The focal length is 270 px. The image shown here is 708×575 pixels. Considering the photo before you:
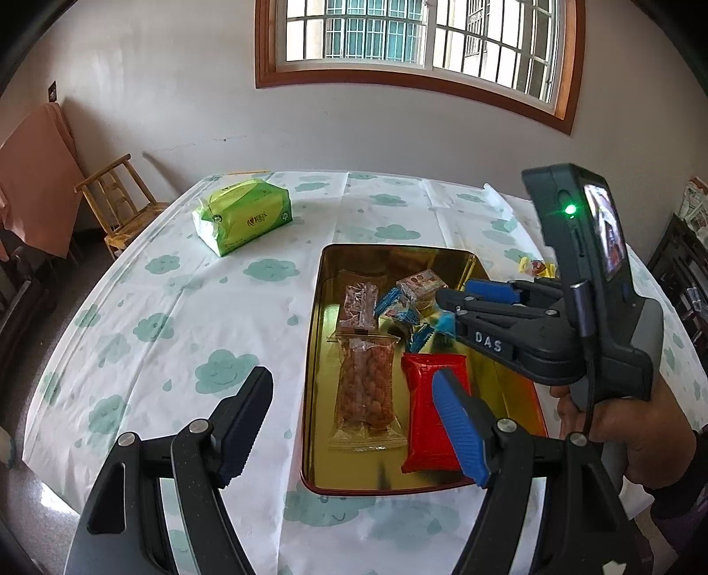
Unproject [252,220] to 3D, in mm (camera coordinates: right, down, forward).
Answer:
(-142, -113, 354)

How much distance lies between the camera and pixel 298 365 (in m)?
0.241

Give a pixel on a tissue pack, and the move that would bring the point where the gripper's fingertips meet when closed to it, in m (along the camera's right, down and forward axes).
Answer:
[241,217], offset (-0.156, -0.151, 0.215)

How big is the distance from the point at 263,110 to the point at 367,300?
120.5 centimetres

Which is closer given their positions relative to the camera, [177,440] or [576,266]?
[177,440]

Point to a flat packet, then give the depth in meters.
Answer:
(427,416), 0.194 meters

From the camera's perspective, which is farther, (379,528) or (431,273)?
(431,273)

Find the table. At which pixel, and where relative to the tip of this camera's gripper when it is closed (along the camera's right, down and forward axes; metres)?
(176, 309), offset (-0.212, -0.023, 0.148)

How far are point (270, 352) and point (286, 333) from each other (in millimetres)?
26

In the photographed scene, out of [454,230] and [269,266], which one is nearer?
[269,266]

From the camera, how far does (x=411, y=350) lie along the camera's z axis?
25.0cm

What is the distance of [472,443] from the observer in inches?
2.88

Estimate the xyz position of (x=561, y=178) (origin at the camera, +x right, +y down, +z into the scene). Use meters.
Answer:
(0.090, -0.053, 0.083)

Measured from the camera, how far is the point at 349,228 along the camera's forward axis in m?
0.405

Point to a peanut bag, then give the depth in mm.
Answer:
(364, 389), 204 mm

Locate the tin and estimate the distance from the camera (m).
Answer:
(317, 309), 0.233 m

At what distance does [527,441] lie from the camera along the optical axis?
2.47 inches

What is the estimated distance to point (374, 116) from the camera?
1.001 metres

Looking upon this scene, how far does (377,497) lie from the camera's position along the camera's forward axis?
0.162 meters

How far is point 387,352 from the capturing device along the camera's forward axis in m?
0.223

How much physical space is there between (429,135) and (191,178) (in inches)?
49.55

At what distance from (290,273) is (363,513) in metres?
0.270
